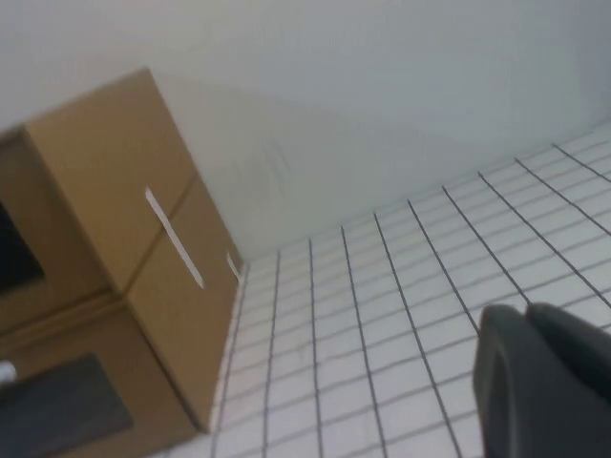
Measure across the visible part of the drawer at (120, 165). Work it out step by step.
Physical size ~ 13.4 cm
Opposite edges: (85, 95), (155, 235)
Size in the image = sqrt((155 - 85)**2 + (235 - 95)**2) = 157 px
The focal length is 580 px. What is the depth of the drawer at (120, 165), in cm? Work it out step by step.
Depth = focal length * physical size / size in the image = 580 * 13.4 / 157 = 49.5 cm
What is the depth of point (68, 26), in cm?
67.5
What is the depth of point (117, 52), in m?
0.687
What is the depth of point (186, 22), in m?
0.672
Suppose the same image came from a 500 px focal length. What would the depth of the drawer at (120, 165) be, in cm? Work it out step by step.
Depth = focal length * physical size / size in the image = 500 * 13.4 / 157 = 42.7 cm
